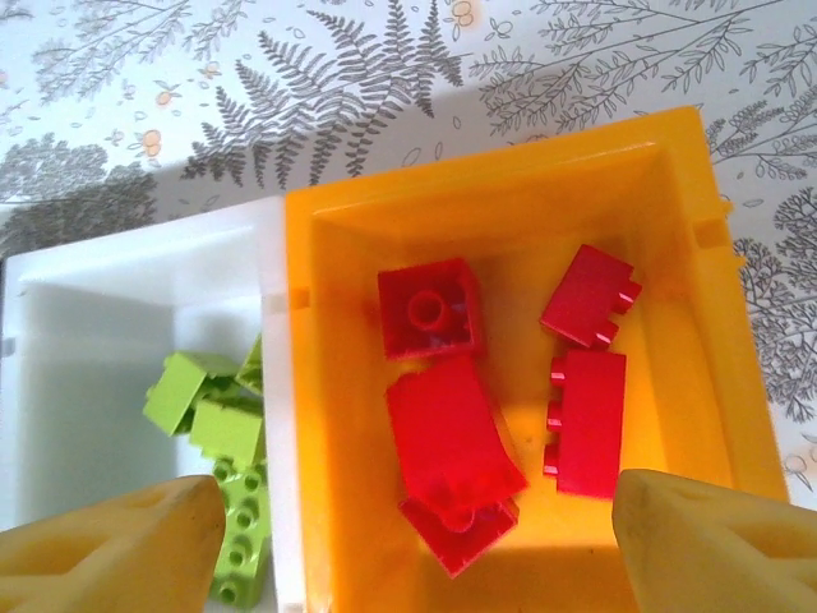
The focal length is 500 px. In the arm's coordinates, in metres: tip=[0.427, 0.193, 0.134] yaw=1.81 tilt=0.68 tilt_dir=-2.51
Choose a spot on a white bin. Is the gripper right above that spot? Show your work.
White bin: at (115, 294)
Spot straight below the gripper: (478, 457)
Gap right in the picture ≈ -0.153 m
Gap up in the picture ≈ 0.064 m
Picture right, in the arm's axes = (cos(yaw), sin(yaw)) = (cos(1.81), sin(1.81)) = (-0.237, 0.972)
Picture up, in the arm's axes = (-sin(yaw), cos(yaw)) = (-0.972, -0.237)
Move = gap right × picture right + gap up × picture up = -0.153 × (-0.237, 0.972) + 0.064 × (-0.972, -0.237) = (-0.026, -0.164) m
Target = tip + move = (0.427, 0.193) + (-0.026, -0.164) = (0.401, 0.029) m
Length of the move = √((-0.026)² + (-0.164)²) = 0.166 m
Lined up (within 0.02 m)? 0.166 ≥ 0.02, so no
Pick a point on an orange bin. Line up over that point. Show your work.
Orange bin: at (489, 158)
Spot straight below the gripper: (478, 457)
Gap right in the picture ≈ 0.011 m
Gap up in the picture ≈ 0.085 m
Picture right, in the arm's axes = (cos(yaw), sin(yaw)) = (cos(1.81), sin(1.81)) = (-0.237, 0.972)
Picture up, in the arm's axes = (-sin(yaw), cos(yaw)) = (-0.972, -0.237)
Move = gap right × picture right + gap up × picture up = 0.011 × (-0.237, 0.972) + 0.085 × (-0.972, -0.237) = (-0.085, -0.009) m
Target = tip + move = (0.427, 0.193) + (-0.085, -0.009) = (0.342, 0.184) m
Length of the move = √((-0.085)² + (-0.009)²) = 0.085 m
Already lined up (within 0.02 m)? 0.085 ≥ 0.02, so no
